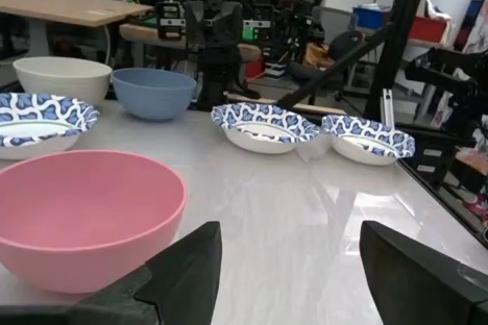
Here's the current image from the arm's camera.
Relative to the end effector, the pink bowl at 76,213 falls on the left.
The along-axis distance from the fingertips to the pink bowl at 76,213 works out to 192 millimetres.
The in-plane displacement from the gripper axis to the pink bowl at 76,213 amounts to 185 millimetres left and 85 millimetres down.
